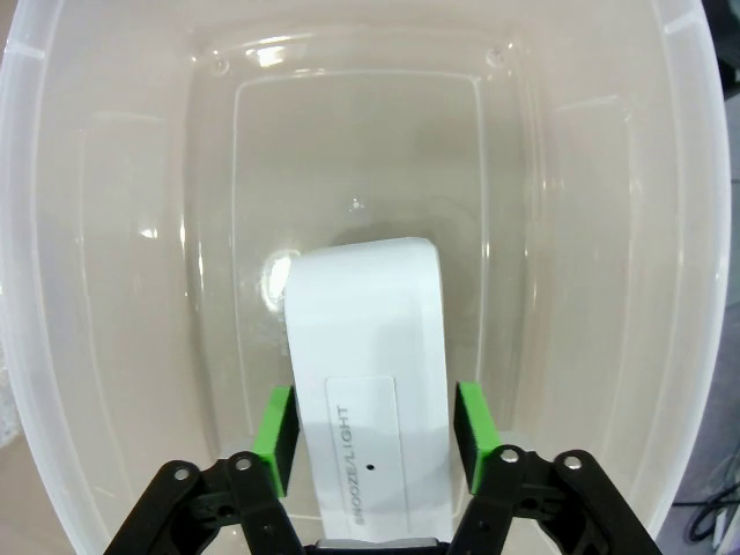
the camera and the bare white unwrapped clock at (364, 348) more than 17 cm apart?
No

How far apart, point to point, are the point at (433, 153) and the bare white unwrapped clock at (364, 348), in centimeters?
10.2 cm

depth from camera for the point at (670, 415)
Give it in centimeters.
9.7 cm

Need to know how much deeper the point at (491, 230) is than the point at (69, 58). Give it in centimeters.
8.4 cm

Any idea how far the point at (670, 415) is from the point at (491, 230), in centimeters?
11.2 cm

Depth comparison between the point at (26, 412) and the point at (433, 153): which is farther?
The point at (433, 153)

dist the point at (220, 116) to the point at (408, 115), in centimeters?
8.9 cm

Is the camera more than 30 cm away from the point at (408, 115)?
No

